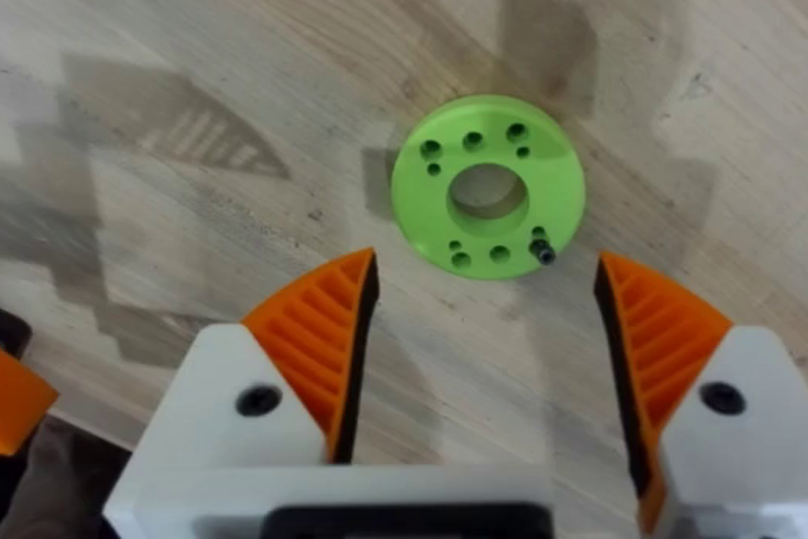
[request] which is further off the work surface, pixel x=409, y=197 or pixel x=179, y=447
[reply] pixel x=179, y=447
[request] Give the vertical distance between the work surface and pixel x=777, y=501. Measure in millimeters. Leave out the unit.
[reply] 201
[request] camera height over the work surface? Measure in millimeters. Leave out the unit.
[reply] 252
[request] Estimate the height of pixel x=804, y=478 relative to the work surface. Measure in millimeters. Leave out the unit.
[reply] 197
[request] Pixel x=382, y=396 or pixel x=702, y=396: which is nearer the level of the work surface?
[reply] pixel x=382, y=396
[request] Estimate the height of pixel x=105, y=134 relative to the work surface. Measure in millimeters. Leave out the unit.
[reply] 0
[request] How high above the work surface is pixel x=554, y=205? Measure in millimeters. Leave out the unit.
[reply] 19
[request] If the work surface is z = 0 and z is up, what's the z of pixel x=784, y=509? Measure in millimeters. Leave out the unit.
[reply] 201
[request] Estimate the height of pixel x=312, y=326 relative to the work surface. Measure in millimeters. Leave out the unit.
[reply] 162
